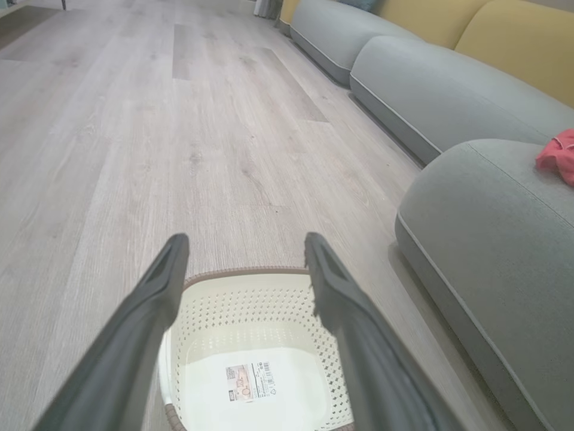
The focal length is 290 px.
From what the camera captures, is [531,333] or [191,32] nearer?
[531,333]

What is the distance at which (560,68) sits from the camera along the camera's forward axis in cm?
134.8

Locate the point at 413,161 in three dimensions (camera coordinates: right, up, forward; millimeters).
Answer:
(555, 239, 1352)

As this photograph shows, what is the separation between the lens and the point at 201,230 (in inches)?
28.48

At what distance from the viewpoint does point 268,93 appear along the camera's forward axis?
1.573 m

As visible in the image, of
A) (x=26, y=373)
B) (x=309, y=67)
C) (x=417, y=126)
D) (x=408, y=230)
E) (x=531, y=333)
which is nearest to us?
(x=26, y=373)

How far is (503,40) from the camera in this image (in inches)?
62.65

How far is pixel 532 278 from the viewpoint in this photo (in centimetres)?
50.0

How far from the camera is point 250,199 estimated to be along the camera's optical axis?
0.869 metres

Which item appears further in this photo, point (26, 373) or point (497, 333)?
point (497, 333)

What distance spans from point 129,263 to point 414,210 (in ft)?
2.174

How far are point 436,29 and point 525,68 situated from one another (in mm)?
716

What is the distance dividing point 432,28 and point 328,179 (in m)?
1.671

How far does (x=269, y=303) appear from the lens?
21.48 inches

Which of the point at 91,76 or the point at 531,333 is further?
the point at 91,76

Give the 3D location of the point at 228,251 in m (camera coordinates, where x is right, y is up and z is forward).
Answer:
(-0.143, -0.087, 0.702)

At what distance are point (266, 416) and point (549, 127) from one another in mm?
1103

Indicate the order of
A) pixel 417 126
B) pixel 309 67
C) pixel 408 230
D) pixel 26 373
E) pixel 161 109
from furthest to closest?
pixel 309 67
pixel 417 126
pixel 161 109
pixel 408 230
pixel 26 373

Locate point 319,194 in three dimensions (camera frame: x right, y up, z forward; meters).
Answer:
(0.104, 0.071, 0.982)

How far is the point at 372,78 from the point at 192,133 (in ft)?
3.495

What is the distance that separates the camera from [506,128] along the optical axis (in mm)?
974

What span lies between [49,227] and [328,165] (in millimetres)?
905

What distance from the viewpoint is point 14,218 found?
595 mm
